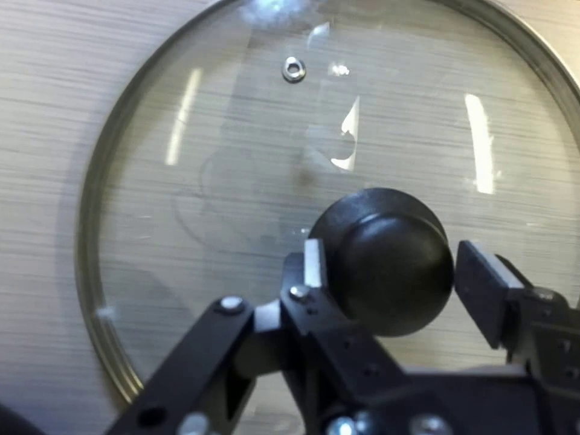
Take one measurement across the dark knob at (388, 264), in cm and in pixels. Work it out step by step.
True span ≈ 5.9 cm
Edge pixels: (360, 190), (414, 332)
Apparent span = √((414 - 360)² + (332 - 190)²) = 152 px
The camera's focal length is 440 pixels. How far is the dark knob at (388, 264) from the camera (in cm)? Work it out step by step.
Depth = focal length × true span / apparent span = 440 × 5.9 / 152 = 17.1 cm
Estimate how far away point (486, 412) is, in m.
0.086
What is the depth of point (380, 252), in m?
0.160
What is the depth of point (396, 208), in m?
0.168
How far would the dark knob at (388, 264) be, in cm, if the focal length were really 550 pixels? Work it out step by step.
Depth = focal length × true span / apparent span = 550 × 5.9 / 152 = 21.3 cm
